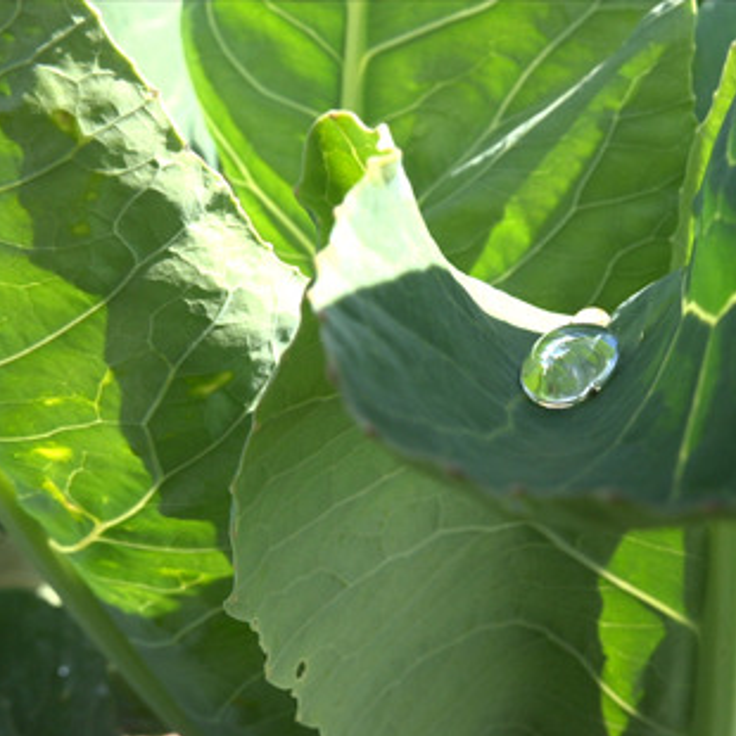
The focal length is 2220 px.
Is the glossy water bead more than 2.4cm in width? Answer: No.
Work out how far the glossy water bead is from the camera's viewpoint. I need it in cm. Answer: 23.6cm, roughly.
